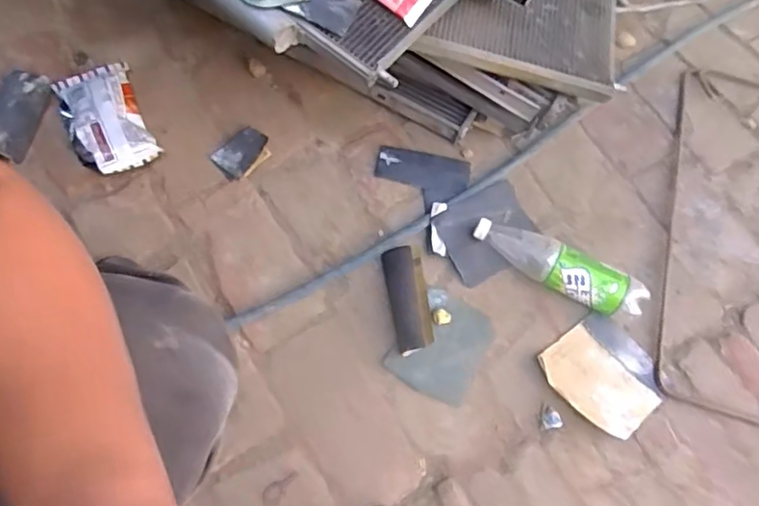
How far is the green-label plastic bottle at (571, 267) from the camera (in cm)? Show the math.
Edges: (474, 227), (642, 311)
True span ≈ 25.7 cm
Span in the image = √((642 − 474)² + (311 − 227)²) = 188 px
Focal length ≈ 610 px
Distance from the camera = focal length × true span ÷ span in the image = 610 × 25.7 ÷ 188 = 83.4 cm
